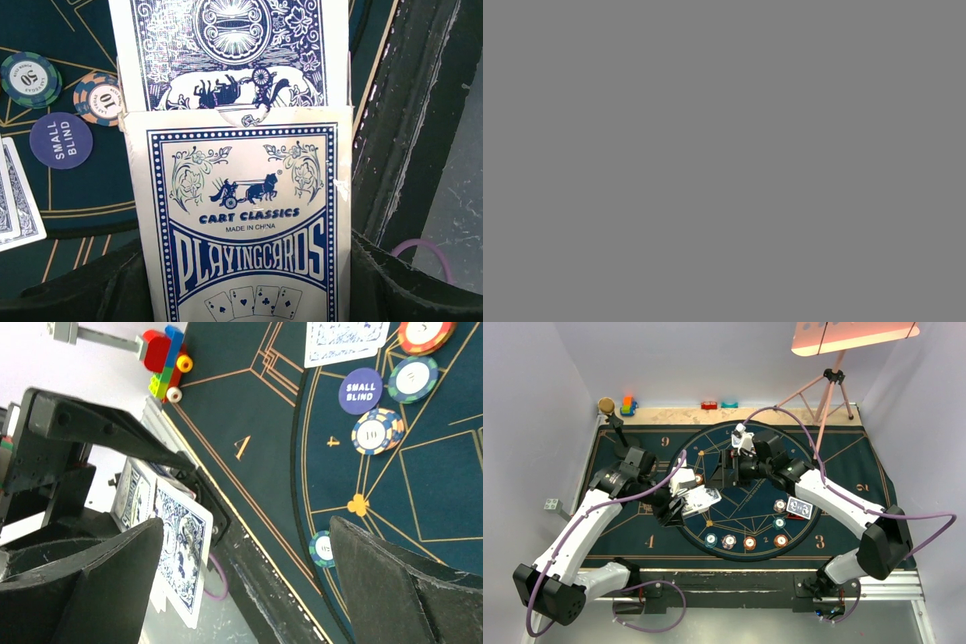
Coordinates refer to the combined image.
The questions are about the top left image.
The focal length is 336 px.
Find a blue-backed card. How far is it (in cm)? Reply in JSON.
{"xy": [227, 44], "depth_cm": 9.1}
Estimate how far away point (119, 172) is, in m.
0.291
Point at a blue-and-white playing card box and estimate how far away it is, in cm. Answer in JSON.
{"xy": [242, 245], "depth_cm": 9.9}
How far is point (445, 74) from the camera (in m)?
0.363
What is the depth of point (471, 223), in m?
0.386
